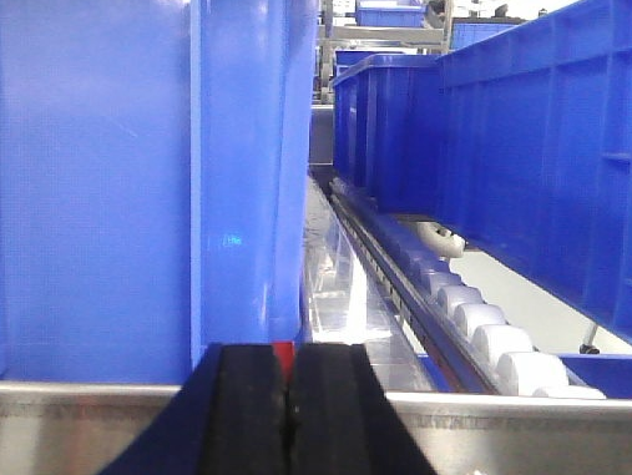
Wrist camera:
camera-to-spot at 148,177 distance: 19cm
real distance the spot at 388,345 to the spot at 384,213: 32cm
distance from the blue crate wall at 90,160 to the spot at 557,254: 26cm
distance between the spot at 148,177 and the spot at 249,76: 5cm
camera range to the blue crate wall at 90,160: 19cm
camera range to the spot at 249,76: 20cm
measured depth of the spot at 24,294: 20cm
